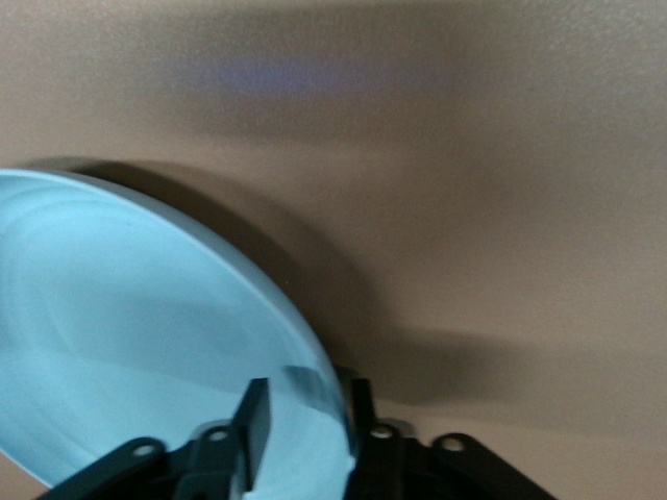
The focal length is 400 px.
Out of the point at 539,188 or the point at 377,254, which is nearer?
the point at 539,188

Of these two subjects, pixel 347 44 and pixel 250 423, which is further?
pixel 250 423

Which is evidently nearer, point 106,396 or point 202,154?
point 202,154

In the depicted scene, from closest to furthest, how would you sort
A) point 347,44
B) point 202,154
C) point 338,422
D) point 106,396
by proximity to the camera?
point 347,44, point 202,154, point 338,422, point 106,396

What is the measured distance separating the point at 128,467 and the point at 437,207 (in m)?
0.107

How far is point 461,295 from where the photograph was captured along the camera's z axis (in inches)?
5.08

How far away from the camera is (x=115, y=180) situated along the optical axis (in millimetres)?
141

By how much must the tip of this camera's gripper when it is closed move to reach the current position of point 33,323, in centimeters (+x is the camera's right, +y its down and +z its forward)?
(-12.1, -2.8, 1.0)

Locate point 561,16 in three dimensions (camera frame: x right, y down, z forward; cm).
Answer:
(5.1, -5.3, 9.0)

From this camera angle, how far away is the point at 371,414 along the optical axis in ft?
0.427

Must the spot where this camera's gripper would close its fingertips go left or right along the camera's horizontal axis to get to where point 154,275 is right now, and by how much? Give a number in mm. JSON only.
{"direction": "left", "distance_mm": 55}

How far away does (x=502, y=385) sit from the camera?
142 millimetres

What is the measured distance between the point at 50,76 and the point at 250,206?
0.249ft

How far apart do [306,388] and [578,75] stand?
0.129 metres

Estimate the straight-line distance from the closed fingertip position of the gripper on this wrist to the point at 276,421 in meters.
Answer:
0.017

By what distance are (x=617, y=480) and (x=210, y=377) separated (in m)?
0.161

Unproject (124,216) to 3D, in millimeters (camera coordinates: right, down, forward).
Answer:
(-72, -12, 137)

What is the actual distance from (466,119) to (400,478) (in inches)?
3.52

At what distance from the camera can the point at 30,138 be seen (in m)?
0.141

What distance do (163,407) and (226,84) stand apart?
14.4 cm

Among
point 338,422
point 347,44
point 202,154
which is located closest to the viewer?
point 347,44

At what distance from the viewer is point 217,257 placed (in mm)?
121

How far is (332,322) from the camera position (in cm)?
14.7

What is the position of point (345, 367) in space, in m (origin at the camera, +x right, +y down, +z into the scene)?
(0.004, 0.044, 0.155)

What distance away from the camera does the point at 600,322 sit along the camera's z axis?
122mm

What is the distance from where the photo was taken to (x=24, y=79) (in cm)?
13.1

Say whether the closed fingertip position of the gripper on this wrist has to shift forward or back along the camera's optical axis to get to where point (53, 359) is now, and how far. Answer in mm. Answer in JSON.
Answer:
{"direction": "forward", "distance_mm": 20}
